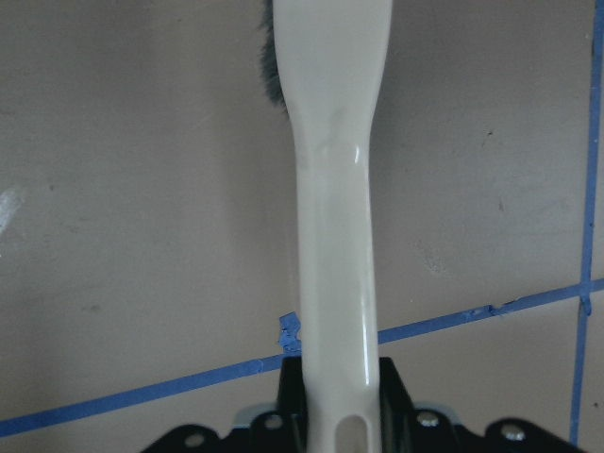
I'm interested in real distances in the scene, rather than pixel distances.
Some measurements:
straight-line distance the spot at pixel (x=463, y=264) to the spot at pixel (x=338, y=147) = 8.1 inches
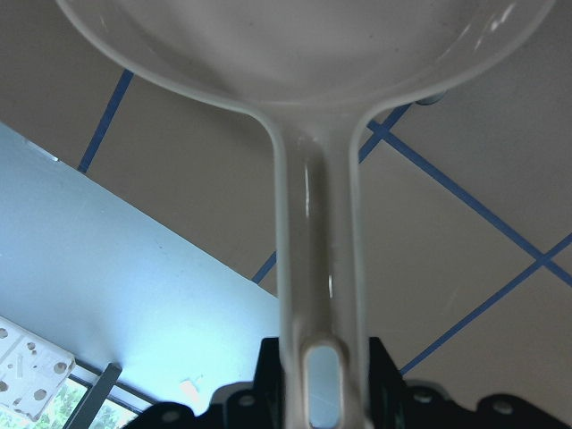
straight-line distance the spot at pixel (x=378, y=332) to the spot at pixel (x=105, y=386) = 65.6 inches
